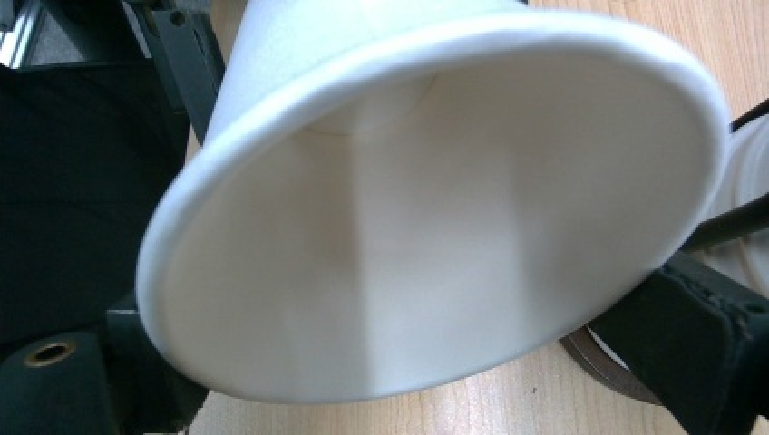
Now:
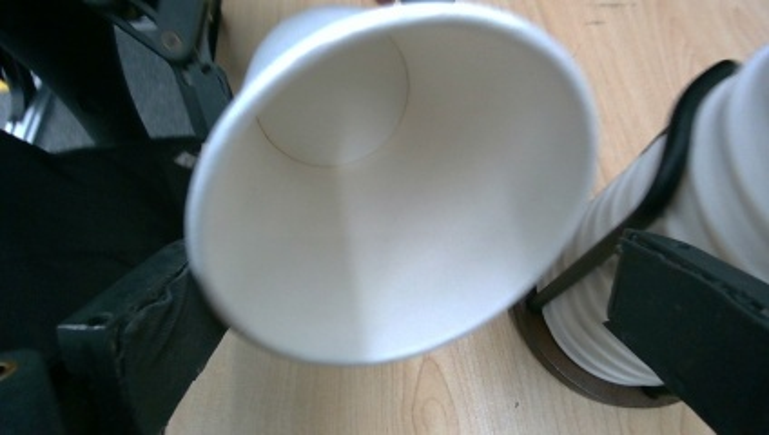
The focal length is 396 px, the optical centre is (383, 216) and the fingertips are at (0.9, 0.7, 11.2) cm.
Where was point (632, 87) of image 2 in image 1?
[704, 41]
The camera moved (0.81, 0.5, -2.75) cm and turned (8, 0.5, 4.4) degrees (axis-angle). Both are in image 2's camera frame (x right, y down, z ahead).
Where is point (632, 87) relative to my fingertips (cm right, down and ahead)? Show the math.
Match in image 1: (704, 41)
Lens distortion: small
Without the rotation = (704, 41) rotated by (-8, -0.5, -4.4) degrees = (670, 82)
Parallax in x = 670 - 632 = 38 px
Pixels from centre = 670 - 383 = 287 px
Depth = (focal length × move right - pixels from centre × move ahead) / parallax = (396 × 0.81 - 287 × (-2.75)) / 38 = (320.76 - (-789.25)) / 38 = 1110.01 / 38 = 29.2 cm
Right of the camera ≈ 18.5 cm
Down from the camera ≈ -9.6 cm
Offset = (right, down, depth) - fingertips = (18.5, -9.6, 29.2) - (0.9, 0.7, 11.2) = (17.6, -10.3, 18.0) cm
Would closing now pinch that exact spot? no
